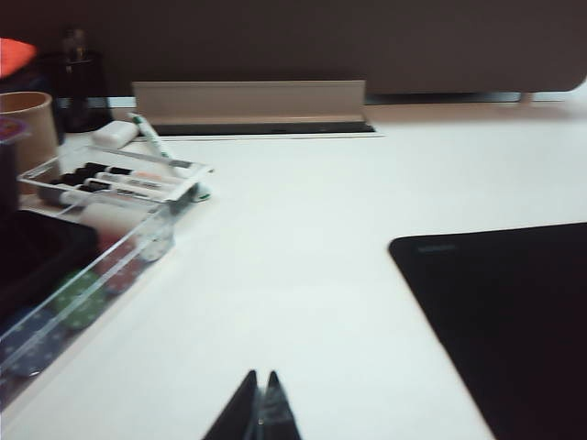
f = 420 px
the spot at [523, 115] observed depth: 0.704 m
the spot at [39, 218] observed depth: 0.318 m
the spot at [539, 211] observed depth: 0.439 m
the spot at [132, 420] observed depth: 0.236 m
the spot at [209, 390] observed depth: 0.252 m
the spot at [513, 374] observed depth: 0.262 m
